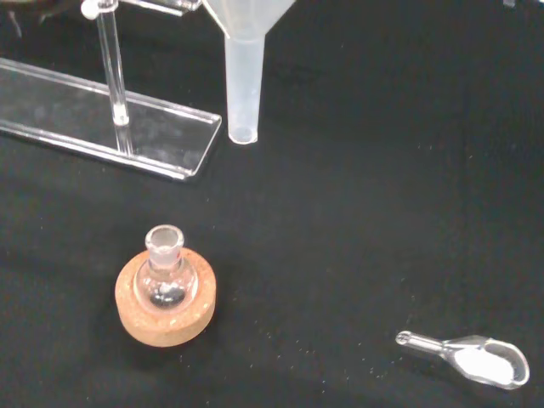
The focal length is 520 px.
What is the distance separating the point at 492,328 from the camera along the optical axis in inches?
18.04

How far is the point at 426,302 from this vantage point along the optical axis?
1.530 ft

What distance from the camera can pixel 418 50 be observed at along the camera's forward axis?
2.377 feet

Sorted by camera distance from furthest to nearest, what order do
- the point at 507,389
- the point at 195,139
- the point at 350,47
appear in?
the point at 350,47 > the point at 195,139 > the point at 507,389

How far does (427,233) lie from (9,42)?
20.76 inches

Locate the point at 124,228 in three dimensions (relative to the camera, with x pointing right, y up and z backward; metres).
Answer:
(-0.137, -0.021, -0.477)

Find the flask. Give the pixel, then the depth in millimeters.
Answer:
[166, 275], 389 millimeters

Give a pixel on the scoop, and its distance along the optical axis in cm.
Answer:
(476, 361), 42.2 cm

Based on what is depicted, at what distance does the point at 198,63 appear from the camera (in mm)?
645

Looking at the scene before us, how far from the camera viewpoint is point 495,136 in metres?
0.63

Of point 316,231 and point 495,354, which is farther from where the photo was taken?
point 316,231

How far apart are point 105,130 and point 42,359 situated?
25.1 cm

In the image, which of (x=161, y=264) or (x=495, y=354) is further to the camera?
(x=495, y=354)

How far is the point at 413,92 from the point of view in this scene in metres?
0.66

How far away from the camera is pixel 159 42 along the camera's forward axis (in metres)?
0.66

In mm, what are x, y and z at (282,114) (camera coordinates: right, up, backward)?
(10, 106, -606)

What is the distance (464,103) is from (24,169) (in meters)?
0.52

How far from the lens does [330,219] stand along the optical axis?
0.51 m

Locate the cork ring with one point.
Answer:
[167, 330]

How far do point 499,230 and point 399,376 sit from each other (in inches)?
8.01
